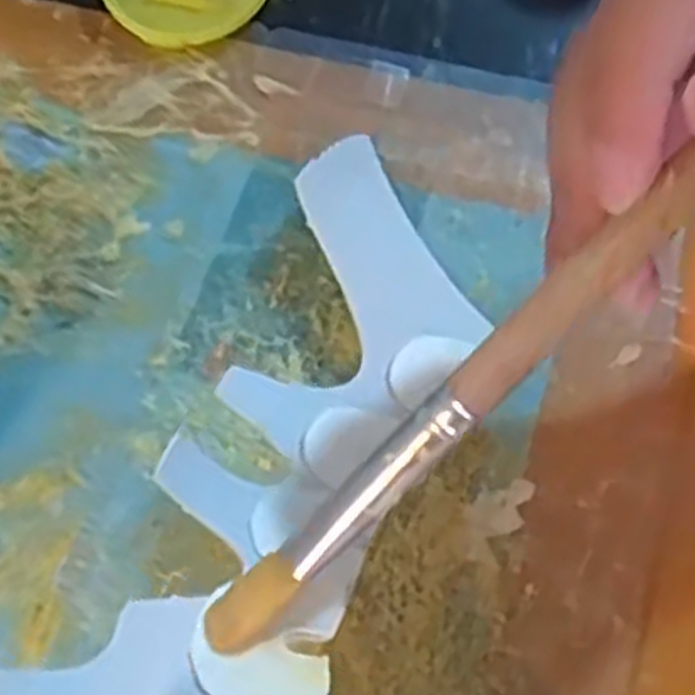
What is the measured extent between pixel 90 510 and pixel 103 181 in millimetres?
113

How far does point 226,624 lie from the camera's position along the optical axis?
196mm

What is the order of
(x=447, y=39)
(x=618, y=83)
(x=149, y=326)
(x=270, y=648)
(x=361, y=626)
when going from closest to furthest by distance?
(x=618, y=83)
(x=270, y=648)
(x=361, y=626)
(x=149, y=326)
(x=447, y=39)

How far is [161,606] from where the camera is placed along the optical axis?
0.200m

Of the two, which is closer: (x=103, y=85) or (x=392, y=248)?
(x=392, y=248)

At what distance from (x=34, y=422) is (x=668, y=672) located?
0.677 feet

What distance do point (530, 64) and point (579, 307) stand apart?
192 millimetres

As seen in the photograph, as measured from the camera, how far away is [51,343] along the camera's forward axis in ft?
1.047

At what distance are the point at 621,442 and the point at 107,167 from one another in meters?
0.193

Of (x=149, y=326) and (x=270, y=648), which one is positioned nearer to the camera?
(x=270, y=648)

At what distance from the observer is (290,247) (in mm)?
327

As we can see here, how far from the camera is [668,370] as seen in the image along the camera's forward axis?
316mm

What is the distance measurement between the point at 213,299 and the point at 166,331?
19 millimetres

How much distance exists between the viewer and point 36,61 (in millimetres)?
352

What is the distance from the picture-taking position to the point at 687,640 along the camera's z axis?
296 mm

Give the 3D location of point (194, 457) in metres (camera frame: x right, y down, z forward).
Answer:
(-0.035, 0.025, 0.222)

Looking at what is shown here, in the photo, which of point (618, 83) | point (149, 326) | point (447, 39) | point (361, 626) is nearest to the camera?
point (618, 83)

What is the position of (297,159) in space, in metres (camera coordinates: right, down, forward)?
(-0.017, -0.065, 0.337)

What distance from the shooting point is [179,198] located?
33.3 cm

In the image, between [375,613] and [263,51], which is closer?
[375,613]

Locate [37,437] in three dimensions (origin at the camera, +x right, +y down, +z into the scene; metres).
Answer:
(-0.099, 0.029, 0.310)

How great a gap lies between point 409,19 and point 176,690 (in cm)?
25.4

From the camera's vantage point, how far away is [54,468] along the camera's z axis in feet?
1.007
